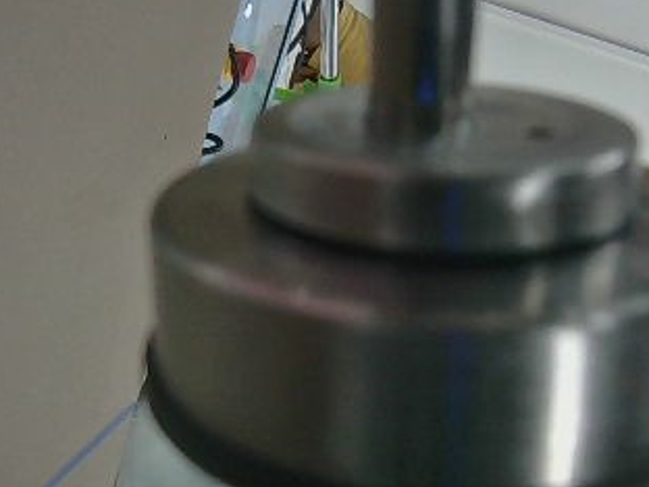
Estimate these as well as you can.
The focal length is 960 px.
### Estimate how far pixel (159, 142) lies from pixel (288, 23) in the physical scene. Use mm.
approximately 568 mm

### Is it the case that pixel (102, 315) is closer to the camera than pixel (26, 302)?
no

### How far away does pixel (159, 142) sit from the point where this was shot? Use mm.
approximately 550 mm

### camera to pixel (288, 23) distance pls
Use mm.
approximately 1084 mm

